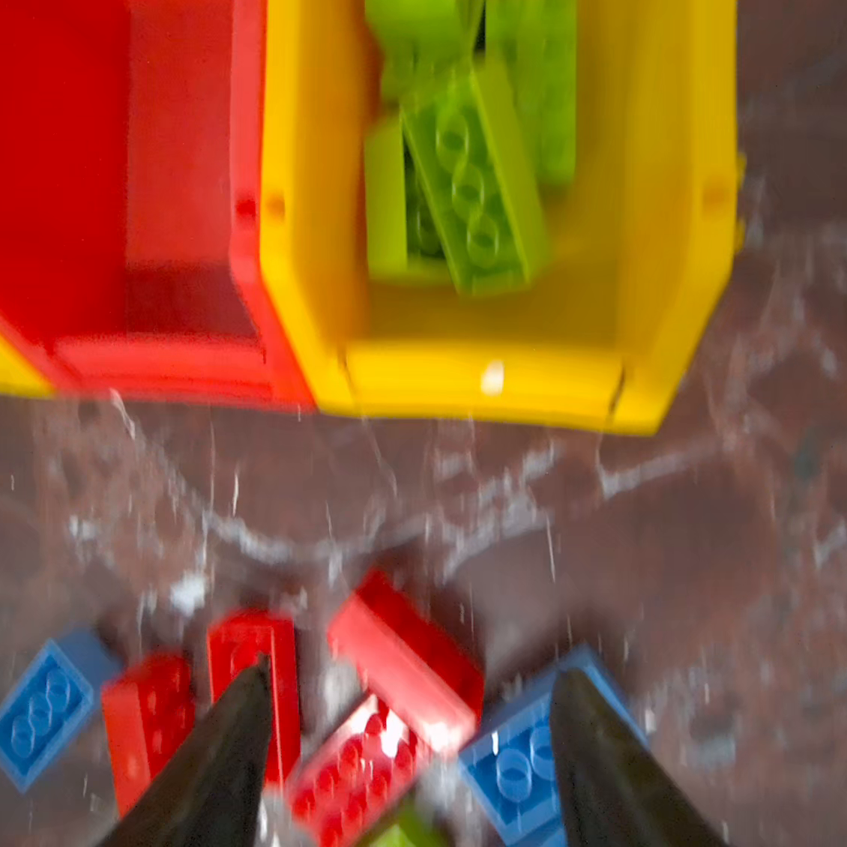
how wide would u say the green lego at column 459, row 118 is 1.4 inches or so.
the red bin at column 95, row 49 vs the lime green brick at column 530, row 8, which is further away The red bin, by depth.
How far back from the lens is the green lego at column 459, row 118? 6.4 inches or so.
